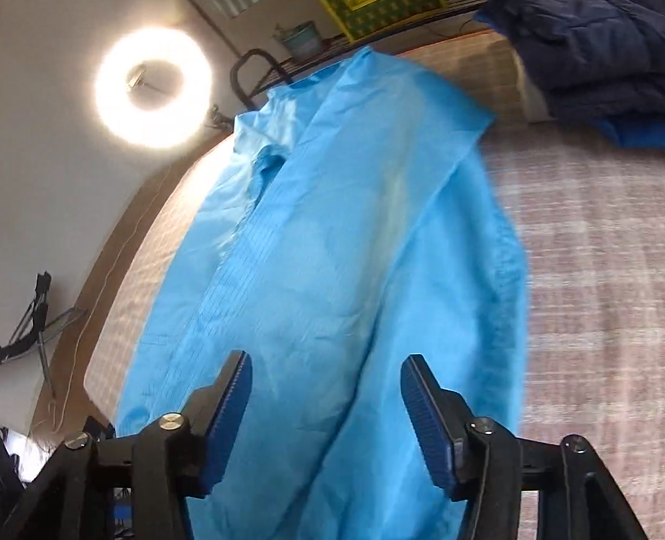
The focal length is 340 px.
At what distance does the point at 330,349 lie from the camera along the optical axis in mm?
220

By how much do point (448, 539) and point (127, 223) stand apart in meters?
2.67

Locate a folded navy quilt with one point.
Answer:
(608,15)

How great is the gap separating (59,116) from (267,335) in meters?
2.93

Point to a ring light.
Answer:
[153, 86]

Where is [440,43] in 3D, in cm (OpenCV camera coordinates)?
(17.0, -34.6, 41.2)

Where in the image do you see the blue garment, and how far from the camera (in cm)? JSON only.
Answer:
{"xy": [335, 272], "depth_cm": 25.7}

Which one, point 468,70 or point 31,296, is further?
point 31,296

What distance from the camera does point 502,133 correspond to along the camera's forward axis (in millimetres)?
253

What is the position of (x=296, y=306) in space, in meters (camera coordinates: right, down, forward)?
(-0.028, 0.028, 0.259)

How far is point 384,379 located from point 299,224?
0.636 ft

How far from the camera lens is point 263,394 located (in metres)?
0.23

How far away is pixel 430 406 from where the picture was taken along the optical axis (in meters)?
0.09

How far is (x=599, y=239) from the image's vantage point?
15.6cm

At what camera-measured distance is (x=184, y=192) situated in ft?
2.30

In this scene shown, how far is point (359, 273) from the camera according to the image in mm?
242

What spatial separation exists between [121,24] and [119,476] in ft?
7.00

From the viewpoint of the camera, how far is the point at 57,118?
70.86 inches

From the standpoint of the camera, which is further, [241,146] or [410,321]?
[241,146]

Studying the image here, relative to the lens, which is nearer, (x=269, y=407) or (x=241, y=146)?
(x=269, y=407)
